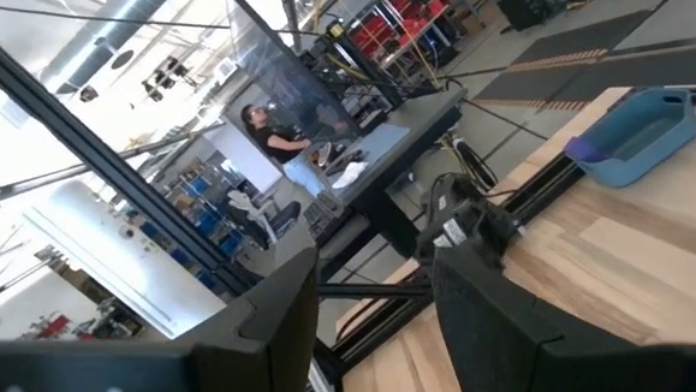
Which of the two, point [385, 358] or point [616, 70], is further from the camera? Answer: Point [616, 70]
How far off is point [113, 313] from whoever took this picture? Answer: About 469 cm
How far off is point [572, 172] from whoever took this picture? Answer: About 68 cm
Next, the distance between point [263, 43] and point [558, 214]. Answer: About 72 cm
